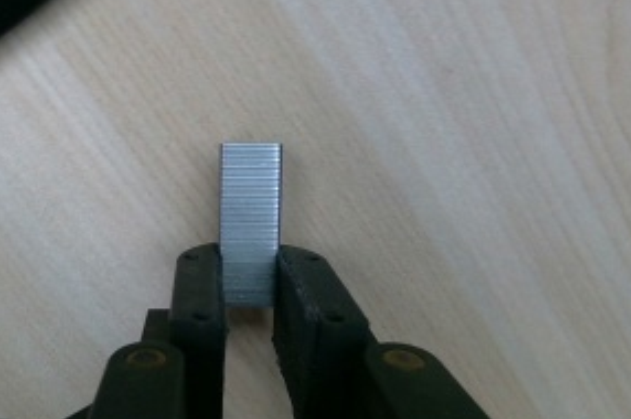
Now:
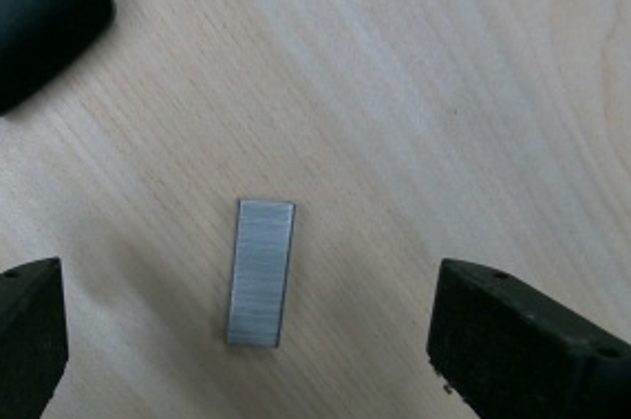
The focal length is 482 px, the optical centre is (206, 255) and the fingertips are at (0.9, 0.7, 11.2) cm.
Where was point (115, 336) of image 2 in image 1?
[86, 295]
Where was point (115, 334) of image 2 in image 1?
[86, 293]
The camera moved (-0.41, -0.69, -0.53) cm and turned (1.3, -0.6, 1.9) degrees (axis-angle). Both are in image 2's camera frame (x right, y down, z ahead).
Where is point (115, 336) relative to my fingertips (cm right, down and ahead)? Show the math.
In image 1: (86, 295)
Lens distortion: small
With the camera's turn undone = (86, 295) rotated by (-1.3, 0.6, -1.9) degrees = (93, 310)
Disparity in y = 310 − 336 = -26 px
Pixels from centre = 310 − 255 = 55 px
Depth = (focal length × move down − pixels from centre × move ahead) ÷ disparity = (482 × (-0.69) − 55 × (-0.53)) ÷ (-26) = (-332.58 − (-29.15)) ÷ (-26) = -303.43 ÷ (-26) = 11.7 cm
Right of the camera = (x − centre x) × depth ÷ focal length = (115 − 206) × 11.7 ÷ 482 = -2.2 cm
Down from the camera = (y − centre y) × depth ÷ focal length = (336 − 255) × 11.7 ÷ 482 = 2.0 cm
From the fingertips = (right, down, depth) − fingertips = (-2.2, 2.0, 11.7) − (0.9, 0.7, 11.2) = (-3.1, 1.3, 0.5) cm
If I closed now, would that point be between the fingertips? maybe
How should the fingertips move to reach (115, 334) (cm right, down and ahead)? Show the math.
In image 1: (86, 293)
Lens distortion: small
With the camera's turn undone = (86, 293) rotated by (-1.3, 0.6, -1.9) degrees = (93, 308)
Disparity in y = 308 − 334 = -26 px
Pixels from centre = 308 − 255 = 53 px
Depth = (focal length × move down − pixels from centre × move ahead) ÷ disparity = (482 × (-0.69) − 53 × (-0.53)) ÷ (-26) = (-332.58 − (-28.09)) ÷ (-26) = -304.49 ÷ (-26) = 11.7 cm
Right of the camera = (x − centre x) × depth ÷ focal length = (115 − 206) × 11.7 ÷ 482 = -2.2 cm
Down from the camera = (y − centre y) × depth ÷ focal length = (334 − 255) × 11.7 ÷ 482 = 1.9 cm
From the fingertips = (right, down, depth) − fingertips = (-2.2, 1.9, 11.7) − (0.9, 0.7, 11.2) = (-3.1, 1.2, 0.5) cm
If I closed now, would that point be between the fingertips? maybe
